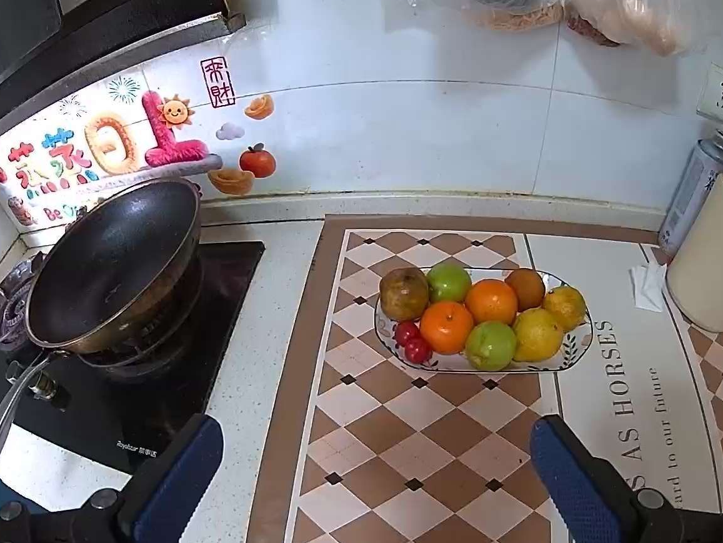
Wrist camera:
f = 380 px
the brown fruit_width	0.057 meters
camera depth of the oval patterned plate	0.412 meters
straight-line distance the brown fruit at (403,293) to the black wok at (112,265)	0.454 meters
